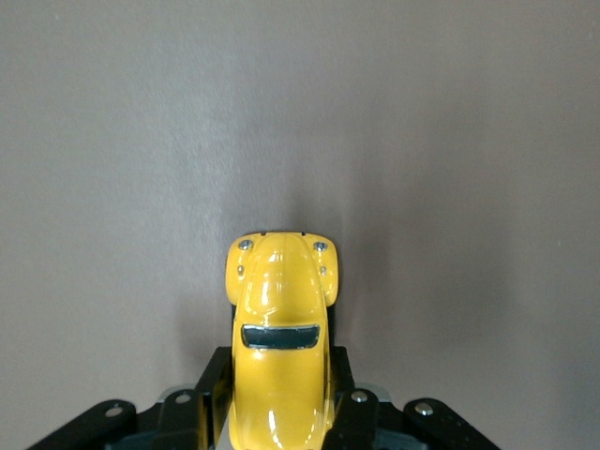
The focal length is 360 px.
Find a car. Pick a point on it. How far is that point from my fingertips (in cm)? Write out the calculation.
Where the fingertips would meet: pixel (280, 366), depth ≈ 16.4 cm
Car: pixel (279, 274), depth ≈ 14.2 cm
Ahead = object depth - fingertip depth = 14.2 - 16.4 = -2.2 cm
Right of the fingertips ≈ 0.1 cm
Down from the fingertips ≈ -4.5 cm
Straight-line distance = √(ahead² + right² + down²) = √((-2.2)² + 0.1² + (-4.5)²) = 5.0 cm
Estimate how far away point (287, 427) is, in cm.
13.4
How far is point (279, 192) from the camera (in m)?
0.162
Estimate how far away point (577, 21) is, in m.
0.160
